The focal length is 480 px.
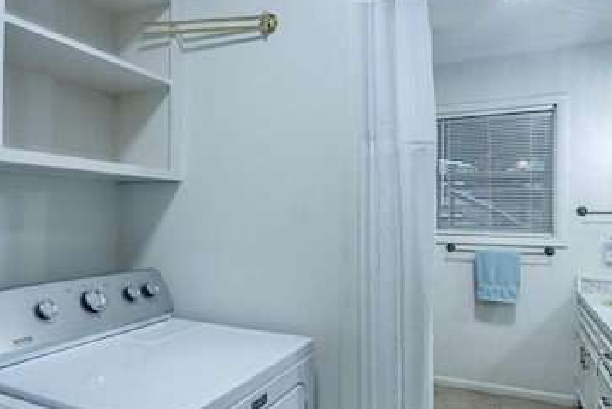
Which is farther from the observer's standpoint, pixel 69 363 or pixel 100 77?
pixel 100 77

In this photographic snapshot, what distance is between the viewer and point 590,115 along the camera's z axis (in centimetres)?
378

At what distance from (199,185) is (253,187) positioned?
0.77 feet

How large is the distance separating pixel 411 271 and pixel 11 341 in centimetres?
117

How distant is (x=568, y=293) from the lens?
3801 mm

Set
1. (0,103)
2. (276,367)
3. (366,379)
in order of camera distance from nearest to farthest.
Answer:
1. (0,103)
2. (276,367)
3. (366,379)

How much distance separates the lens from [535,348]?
3853 millimetres

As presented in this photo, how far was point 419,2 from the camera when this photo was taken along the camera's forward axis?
1.59 metres

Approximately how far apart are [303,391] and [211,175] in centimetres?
82

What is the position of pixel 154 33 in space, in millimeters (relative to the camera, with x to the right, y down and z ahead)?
(-601, -673, 1795)

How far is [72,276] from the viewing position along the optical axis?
1674 millimetres

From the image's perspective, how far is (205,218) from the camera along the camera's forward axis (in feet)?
5.80

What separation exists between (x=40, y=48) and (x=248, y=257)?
96cm

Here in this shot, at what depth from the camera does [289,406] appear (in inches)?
54.4

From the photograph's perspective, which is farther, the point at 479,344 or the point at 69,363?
the point at 479,344

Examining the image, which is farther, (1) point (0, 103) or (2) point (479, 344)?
(2) point (479, 344)

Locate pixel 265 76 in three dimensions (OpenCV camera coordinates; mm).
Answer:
(-155, -454, 1692)

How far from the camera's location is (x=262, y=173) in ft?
5.55

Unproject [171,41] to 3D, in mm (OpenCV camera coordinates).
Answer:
(-527, -629, 1781)

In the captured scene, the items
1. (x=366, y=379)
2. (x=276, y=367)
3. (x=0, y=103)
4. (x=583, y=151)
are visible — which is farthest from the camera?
(x=583, y=151)

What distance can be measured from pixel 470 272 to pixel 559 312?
0.61 metres

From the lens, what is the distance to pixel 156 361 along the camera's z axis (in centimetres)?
122

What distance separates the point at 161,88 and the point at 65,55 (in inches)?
17.4
